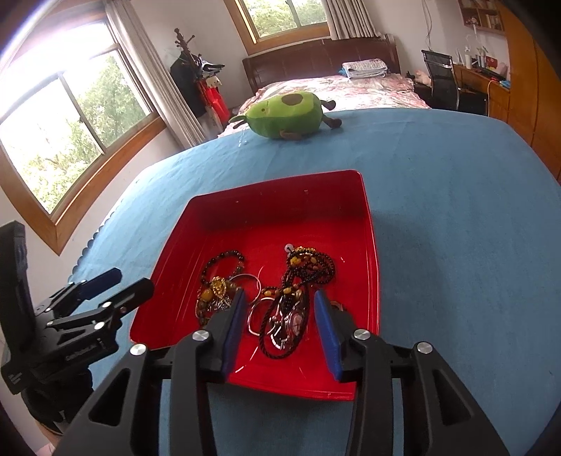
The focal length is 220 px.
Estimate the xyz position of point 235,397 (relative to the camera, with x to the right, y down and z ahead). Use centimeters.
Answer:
(-4.7, 16.7, 17.9)

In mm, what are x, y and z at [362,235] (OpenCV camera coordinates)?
(102, -5, 255)

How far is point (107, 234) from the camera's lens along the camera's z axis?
53.0 centimetres

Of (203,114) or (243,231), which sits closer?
(243,231)

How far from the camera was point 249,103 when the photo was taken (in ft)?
6.502

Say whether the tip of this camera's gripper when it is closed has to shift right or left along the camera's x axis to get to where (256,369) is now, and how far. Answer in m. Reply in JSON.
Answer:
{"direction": "left", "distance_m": 0.026}

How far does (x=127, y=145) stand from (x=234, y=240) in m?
1.697

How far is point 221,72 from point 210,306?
115.23 inches

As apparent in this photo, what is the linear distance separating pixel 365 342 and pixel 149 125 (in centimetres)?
212.6

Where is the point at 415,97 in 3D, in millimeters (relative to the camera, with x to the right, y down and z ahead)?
(1113, -1167, 1223)

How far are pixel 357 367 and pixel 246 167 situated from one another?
0.444 meters

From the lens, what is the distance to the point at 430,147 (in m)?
0.310

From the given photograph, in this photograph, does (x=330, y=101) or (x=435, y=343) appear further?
(x=330, y=101)

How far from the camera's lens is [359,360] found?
2.58 inches

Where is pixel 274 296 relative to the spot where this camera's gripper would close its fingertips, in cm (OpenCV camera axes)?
(-0.8, 2.8, 11.1)

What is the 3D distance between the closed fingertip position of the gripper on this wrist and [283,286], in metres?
0.096

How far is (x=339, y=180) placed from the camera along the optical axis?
244 millimetres

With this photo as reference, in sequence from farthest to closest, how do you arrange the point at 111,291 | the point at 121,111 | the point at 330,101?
the point at 121,111 → the point at 330,101 → the point at 111,291

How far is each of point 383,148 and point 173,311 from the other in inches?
17.38

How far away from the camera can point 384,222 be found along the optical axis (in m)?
0.253

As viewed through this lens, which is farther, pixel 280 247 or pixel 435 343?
pixel 280 247

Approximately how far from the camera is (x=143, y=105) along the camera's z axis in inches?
57.10

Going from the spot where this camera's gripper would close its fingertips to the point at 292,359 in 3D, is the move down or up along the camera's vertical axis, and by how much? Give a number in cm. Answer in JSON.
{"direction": "down", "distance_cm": 8.3}

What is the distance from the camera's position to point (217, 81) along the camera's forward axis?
1.847 metres

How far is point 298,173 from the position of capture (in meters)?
0.371

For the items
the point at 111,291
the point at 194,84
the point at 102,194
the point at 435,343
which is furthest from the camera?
the point at 194,84

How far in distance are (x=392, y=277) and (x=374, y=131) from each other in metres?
0.341
